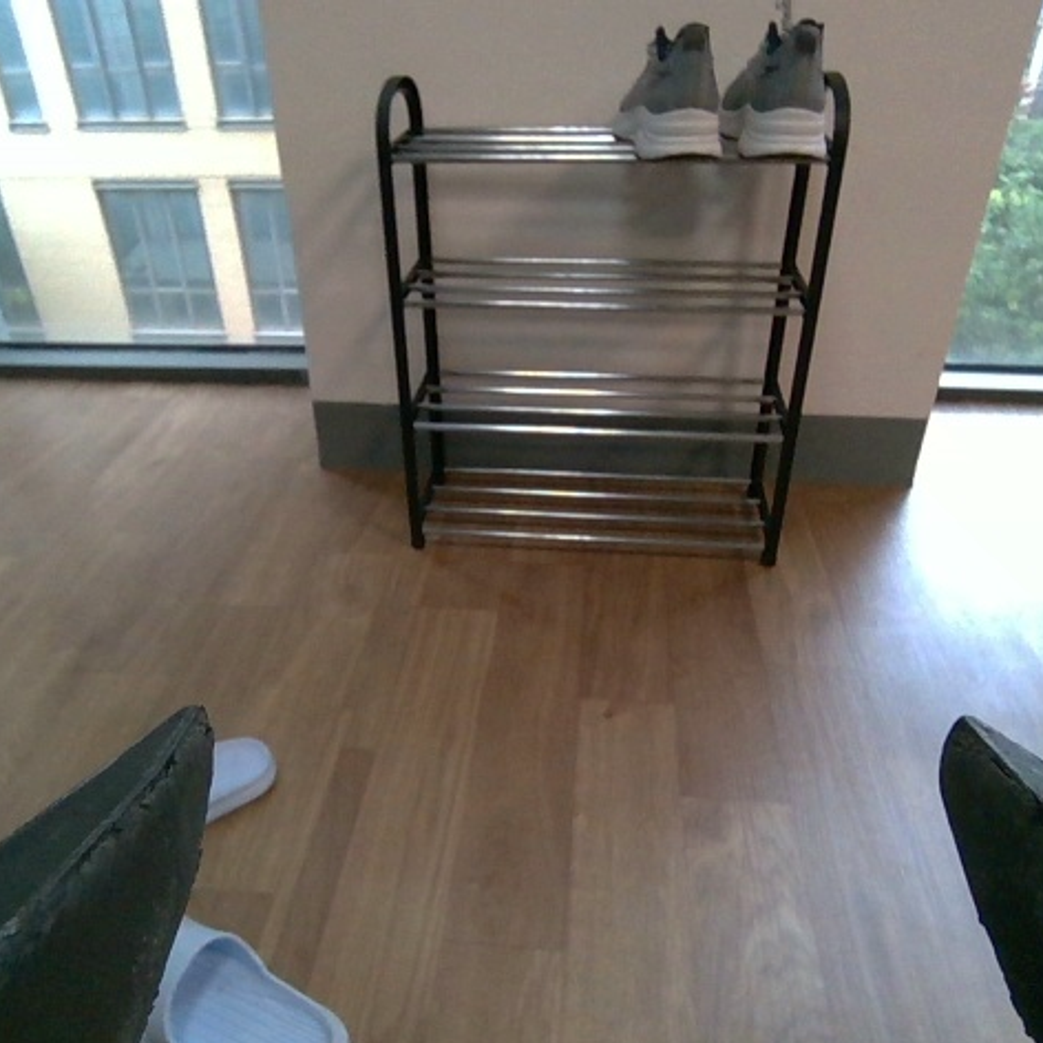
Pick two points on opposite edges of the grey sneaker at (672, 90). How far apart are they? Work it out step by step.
Actual size: about 8.8 cm
Edges: (631, 92), (717, 89)
Size in the image = sqrt((717 - 631)^2 + (92 - 89)^2) = 86 px
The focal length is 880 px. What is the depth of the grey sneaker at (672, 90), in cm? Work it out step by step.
Distance from the camera = focal length * actual size / size in the image = 880 * 8.8 / 86 = 90.0 cm
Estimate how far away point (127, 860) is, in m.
0.079
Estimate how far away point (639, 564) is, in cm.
110.3
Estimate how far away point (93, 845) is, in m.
0.074
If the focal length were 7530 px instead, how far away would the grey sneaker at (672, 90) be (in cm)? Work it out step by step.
Distance from the camera = focal length * actual size / size in the image = 7530 * 8.8 / 86 = 770.5 cm
